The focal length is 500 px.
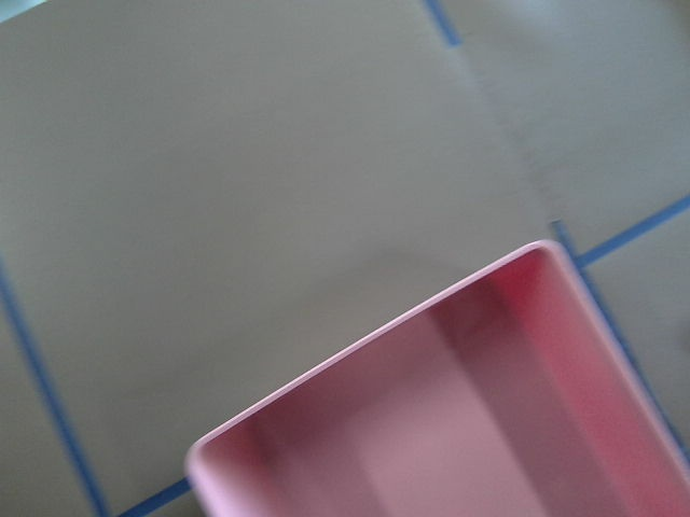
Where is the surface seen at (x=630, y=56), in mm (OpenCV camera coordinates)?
(239, -172, 419)

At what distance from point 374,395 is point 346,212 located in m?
0.144

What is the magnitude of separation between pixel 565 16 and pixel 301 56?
0.226 metres

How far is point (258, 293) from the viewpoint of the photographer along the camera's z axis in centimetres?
39.4

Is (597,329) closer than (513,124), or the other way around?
(597,329)

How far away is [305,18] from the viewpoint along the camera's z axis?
16.50 inches

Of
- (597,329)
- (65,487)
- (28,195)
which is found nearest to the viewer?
(597,329)

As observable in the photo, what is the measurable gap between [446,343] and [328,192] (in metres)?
0.151

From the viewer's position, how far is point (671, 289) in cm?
39.9

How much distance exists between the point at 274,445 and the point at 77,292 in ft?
0.637

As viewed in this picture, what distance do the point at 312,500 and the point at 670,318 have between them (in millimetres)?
312

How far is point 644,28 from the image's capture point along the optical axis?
1.385 ft

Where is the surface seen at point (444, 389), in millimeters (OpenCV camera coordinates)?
(75, 97, 382)

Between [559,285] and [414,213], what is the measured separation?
130 mm

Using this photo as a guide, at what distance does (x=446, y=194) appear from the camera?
0.404 meters

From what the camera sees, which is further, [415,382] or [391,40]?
[391,40]

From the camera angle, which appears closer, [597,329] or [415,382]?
[597,329]

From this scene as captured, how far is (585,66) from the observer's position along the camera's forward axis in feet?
1.371

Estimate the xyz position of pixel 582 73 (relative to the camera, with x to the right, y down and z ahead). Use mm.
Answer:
(198, -157, 417)

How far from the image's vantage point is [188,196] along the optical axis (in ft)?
1.317

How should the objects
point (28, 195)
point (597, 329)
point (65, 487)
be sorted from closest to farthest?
point (597, 329), point (65, 487), point (28, 195)

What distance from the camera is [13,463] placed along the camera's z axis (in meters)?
0.376

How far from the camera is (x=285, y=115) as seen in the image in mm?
410
